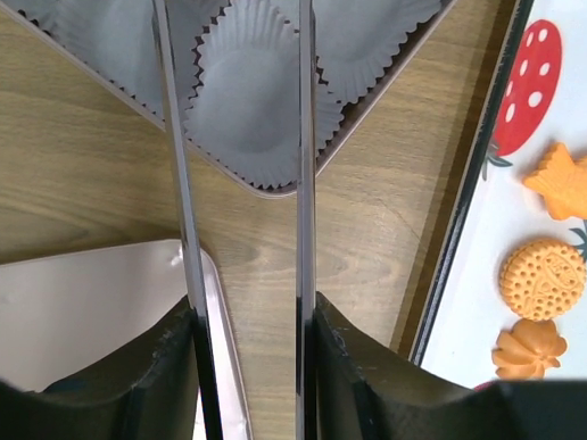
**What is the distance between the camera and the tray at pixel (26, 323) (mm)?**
248 mm

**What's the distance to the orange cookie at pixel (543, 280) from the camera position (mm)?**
250 mm

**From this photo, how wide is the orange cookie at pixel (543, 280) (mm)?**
48 mm

